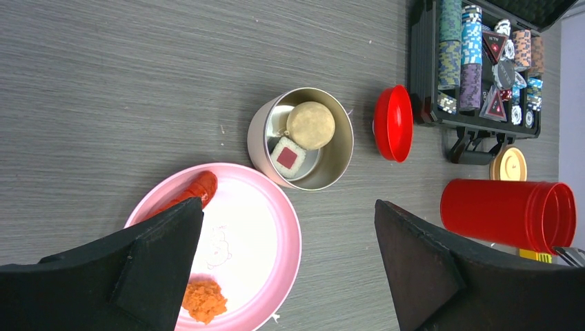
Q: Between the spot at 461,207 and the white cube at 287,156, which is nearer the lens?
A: The white cube at 287,156.
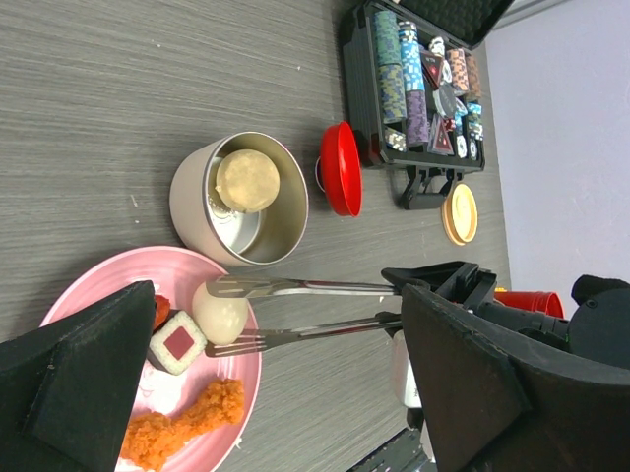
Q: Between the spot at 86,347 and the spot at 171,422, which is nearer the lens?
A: The spot at 86,347.
